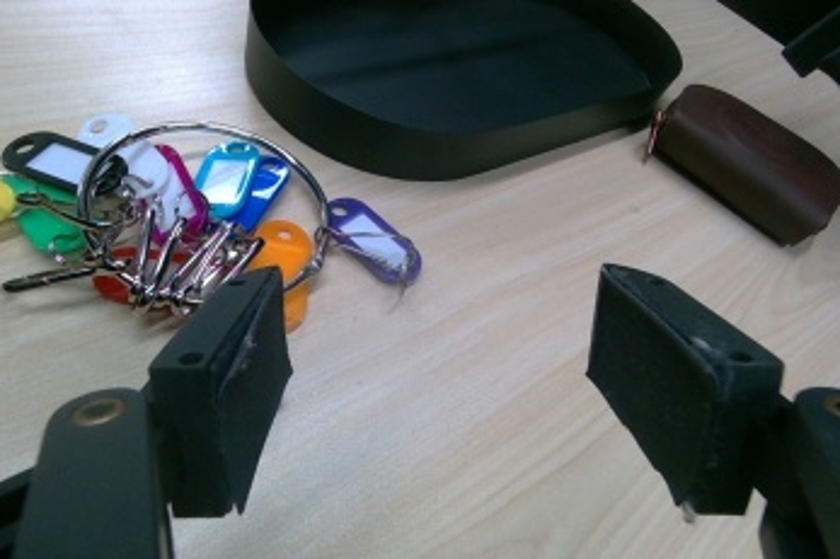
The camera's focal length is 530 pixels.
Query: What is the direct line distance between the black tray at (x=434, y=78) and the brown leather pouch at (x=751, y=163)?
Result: 179 mm
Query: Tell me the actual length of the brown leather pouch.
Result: 100 mm
